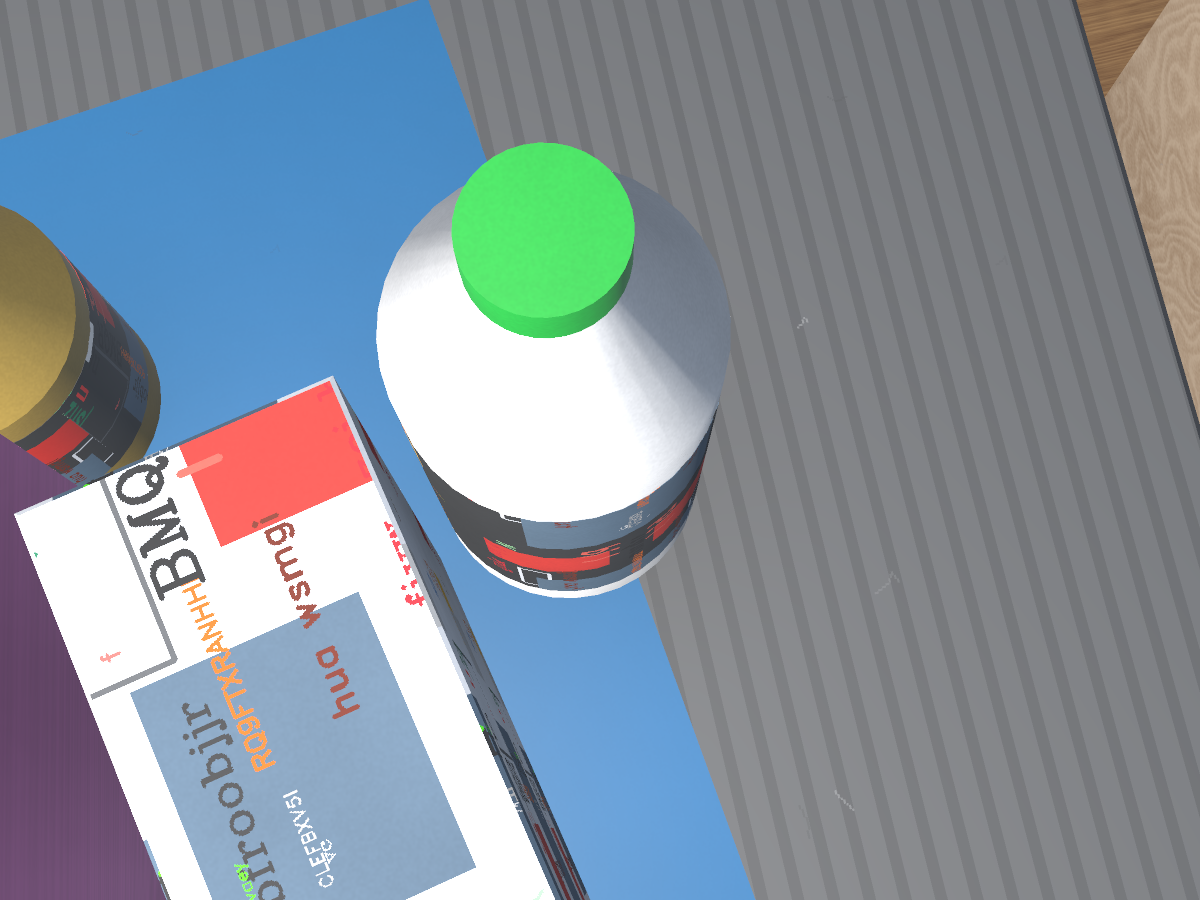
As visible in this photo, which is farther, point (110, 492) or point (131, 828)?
point (131, 828)

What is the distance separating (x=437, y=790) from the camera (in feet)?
0.974

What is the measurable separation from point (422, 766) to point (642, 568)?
0.206m

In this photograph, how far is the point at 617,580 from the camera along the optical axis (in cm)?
49.5

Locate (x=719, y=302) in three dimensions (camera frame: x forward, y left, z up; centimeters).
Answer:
(37.3, -2.3, 2.9)

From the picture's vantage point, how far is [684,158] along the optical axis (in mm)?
535

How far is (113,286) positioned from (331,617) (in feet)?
0.834

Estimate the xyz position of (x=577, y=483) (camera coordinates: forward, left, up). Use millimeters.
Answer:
(364, 4, -6)

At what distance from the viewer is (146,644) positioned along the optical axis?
30.1 cm

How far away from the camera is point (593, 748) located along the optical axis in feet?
1.649

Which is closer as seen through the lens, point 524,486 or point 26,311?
point 524,486

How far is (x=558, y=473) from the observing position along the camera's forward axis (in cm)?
36.2

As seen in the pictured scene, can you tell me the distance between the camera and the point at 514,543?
0.426 metres

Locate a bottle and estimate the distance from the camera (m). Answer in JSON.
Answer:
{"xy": [557, 367], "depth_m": 0.338}

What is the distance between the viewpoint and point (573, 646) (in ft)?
1.667

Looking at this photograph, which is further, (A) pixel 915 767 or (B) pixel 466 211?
(A) pixel 915 767

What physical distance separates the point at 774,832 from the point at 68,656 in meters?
0.191

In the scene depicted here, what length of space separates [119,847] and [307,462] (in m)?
0.173
